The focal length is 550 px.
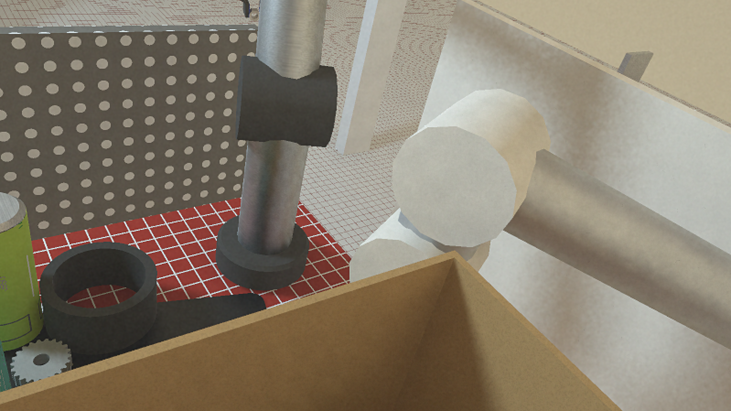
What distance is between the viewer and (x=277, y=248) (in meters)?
0.581

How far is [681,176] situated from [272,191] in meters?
0.418

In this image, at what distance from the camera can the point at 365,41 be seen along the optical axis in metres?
2.163

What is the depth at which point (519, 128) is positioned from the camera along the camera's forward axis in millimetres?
367

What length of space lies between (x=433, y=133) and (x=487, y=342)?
132 mm

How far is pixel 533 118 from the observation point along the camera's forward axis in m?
0.391

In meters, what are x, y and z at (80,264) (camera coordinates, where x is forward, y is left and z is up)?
(0.514, 0.268, -0.056)

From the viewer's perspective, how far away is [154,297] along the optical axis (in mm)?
502

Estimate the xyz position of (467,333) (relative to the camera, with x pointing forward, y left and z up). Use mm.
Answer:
(342, -63, -79)

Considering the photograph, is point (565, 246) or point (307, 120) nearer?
point (565, 246)

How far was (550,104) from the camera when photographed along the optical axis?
0.673 metres

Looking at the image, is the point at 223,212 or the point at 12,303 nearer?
the point at 12,303

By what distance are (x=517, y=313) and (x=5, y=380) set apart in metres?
0.359

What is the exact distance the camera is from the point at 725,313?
409mm

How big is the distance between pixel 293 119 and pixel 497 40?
1.178 feet

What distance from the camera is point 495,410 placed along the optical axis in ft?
1.097

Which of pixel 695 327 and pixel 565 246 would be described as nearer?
pixel 565 246

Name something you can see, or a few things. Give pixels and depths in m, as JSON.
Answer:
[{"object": "gear", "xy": [38, 356], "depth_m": 0.454}]
